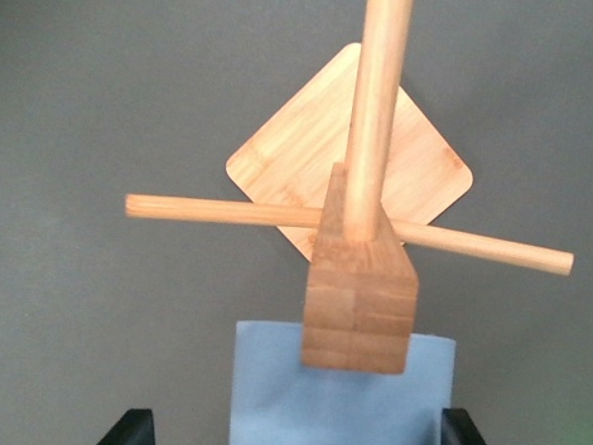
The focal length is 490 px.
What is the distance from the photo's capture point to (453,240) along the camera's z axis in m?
0.208

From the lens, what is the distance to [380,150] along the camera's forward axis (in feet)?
0.384

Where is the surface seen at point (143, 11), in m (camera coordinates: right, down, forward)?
(-0.129, -0.178, 0.429)

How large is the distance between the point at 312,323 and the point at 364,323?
1.2 cm

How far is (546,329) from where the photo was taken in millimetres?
455

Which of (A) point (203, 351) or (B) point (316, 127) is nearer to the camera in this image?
(B) point (316, 127)

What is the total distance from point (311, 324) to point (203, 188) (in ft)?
1.185

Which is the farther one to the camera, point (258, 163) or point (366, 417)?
point (258, 163)

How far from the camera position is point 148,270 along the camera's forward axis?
18.66 inches

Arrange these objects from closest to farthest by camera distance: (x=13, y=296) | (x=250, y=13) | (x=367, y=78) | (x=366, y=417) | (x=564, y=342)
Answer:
1. (x=367, y=78)
2. (x=366, y=417)
3. (x=250, y=13)
4. (x=564, y=342)
5. (x=13, y=296)

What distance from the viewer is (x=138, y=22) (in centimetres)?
43.1

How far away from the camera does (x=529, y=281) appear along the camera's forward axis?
1.468 ft

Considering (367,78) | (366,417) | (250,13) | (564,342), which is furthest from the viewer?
(564,342)

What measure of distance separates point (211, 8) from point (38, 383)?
40.9 cm

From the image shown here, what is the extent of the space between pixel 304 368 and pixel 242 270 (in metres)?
0.337

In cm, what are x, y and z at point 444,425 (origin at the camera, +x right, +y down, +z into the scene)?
(4.3, 5.9, 13.5)

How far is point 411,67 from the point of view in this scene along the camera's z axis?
0.420 m

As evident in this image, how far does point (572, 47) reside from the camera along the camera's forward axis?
0.407 m

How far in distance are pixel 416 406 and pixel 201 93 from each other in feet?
1.182

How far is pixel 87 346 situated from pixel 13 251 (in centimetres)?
11.6

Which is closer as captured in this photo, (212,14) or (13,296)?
(212,14)

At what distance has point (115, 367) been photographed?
1.631ft

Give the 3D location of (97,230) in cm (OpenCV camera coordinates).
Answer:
(-18.7, 0.8, 47.0)
